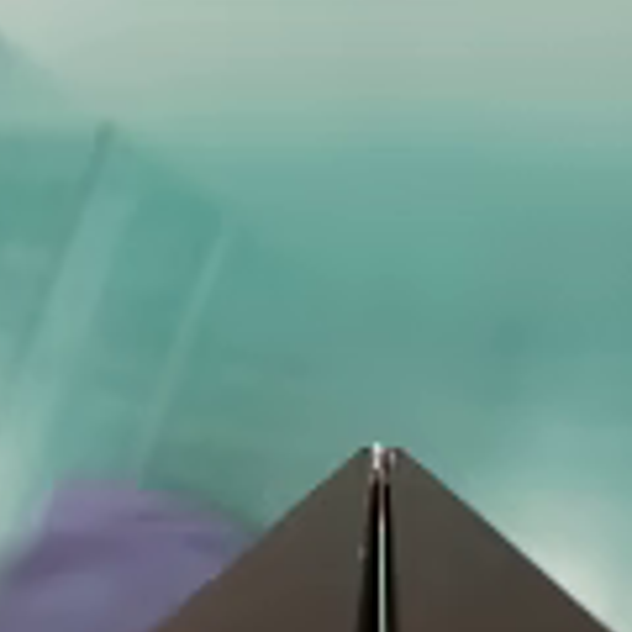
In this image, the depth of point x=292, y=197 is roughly 59.8 cm.
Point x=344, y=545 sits 13.4 cm from the camera.
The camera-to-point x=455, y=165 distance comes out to 56.0 cm.
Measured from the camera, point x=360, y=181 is 58.2 cm away.
